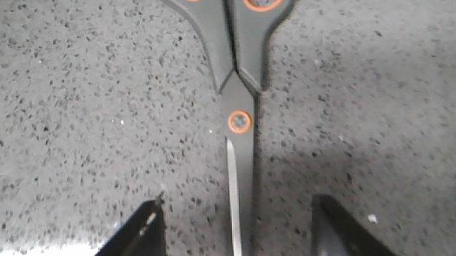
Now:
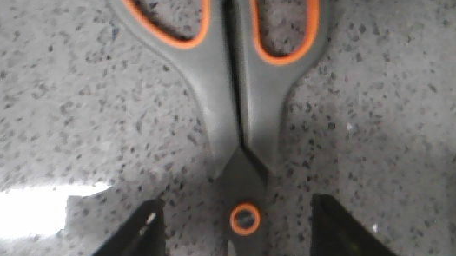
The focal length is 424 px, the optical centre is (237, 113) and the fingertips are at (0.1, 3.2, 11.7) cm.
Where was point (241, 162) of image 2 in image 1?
[236, 82]
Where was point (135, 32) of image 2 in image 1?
out of view
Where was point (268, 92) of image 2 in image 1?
[253, 31]
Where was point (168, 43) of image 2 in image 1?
out of view
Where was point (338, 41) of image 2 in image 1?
[305, 1]
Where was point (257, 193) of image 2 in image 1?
[247, 103]
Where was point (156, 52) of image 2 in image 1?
[174, 5]
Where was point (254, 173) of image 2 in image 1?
[245, 89]
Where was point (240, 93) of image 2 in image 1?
[233, 33]
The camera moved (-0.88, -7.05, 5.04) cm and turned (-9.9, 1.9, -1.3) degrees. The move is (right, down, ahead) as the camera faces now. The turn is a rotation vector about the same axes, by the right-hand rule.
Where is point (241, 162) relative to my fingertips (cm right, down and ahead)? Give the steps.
Same point in image 1: (236, 82)
Lens distortion: small
With the camera's turn undone = (236, 82) rotated by (9.9, -1.9, 1.3) degrees = (223, 6)
Shift in y = 6 − 162 = -156 px
Pixels from centre = 6 − 113 = -107 px
Depth = (focal length × move down − pixels from centre × move ahead) ÷ shift = (424 × (-7.05) − (-107) × 5.04) ÷ (-156) = (-2989.2 − (-539.28)) ÷ (-156) = -2449.92 ÷ (-156) = 15.7 cm
Right of the camera = (x − centre x) × depth ÷ focal length = (241 − 237) × 15.7 ÷ 424 = 0.1 cm
Down from the camera = (y − centre y) × depth ÷ focal length = (162 − 113) × 15.7 ÷ 424 = 1.8 cm
Offset = (right, down, depth) − fingertips = (0.1, 1.8, 15.7) − (0.1, 3.2, 11.7) = (0.0, -1.4, 4.0) cm
Would the fingertips close on that exact spot? no
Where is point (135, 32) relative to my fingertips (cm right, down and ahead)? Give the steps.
Same point in image 1: out of view, so can't triangulate
Depth by eye ≈ 15.0 cm
Right of the camera = (x − centre x) × depth ÷ focal length = (135 − 237) × 15.0 ÷ 424 = -3.6 cm
Down from the camera = (y − centre y) × depth ÷ focal length = (32 − 113) × 15.0 ÷ 424 = -2.9 cm
Offset = (right, down, depth) − fingertips = (-3.6, -2.9, 15.0) − (0.1, 3.2, 11.7) = (-3.7, -6.1, 3.3) cm
Would the fingertips close on that exact spot? no
